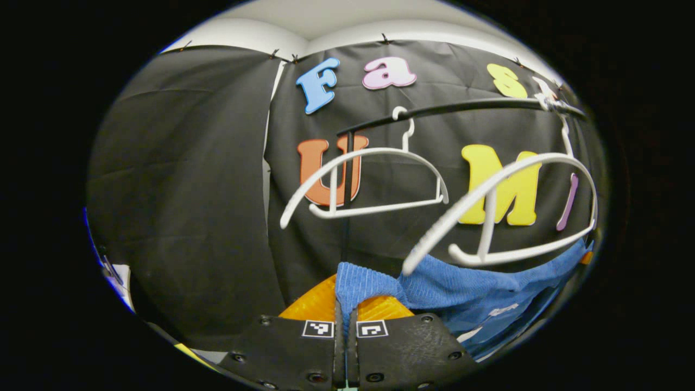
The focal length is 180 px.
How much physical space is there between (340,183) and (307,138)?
0.851 feet

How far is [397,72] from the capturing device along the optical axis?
0.475 m

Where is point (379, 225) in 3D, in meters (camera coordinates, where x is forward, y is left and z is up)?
(0.548, -0.106, -0.098)

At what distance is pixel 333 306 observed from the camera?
0.087 metres

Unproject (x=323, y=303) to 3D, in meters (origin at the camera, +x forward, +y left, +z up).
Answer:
(0.090, 0.015, -0.075)

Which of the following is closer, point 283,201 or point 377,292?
point 377,292

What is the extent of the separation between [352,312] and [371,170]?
52.1cm

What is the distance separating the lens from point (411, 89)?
1.541ft

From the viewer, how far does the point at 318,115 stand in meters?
0.622

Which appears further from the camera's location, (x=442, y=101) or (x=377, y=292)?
(x=442, y=101)

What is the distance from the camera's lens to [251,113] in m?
0.601

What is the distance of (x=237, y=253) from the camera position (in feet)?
2.015

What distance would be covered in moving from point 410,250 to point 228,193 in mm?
715

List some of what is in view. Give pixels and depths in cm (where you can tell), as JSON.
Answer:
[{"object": "blue ribbed knit garment", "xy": [478, 288]}, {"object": "white hanger", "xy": [505, 212]}, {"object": "black rail", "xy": [465, 106], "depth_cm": 14.3}]

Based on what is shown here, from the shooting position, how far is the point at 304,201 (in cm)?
68.9

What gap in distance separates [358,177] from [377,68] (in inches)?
20.74

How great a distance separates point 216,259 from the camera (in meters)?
0.537

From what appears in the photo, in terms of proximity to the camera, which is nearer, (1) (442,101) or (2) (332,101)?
(1) (442,101)
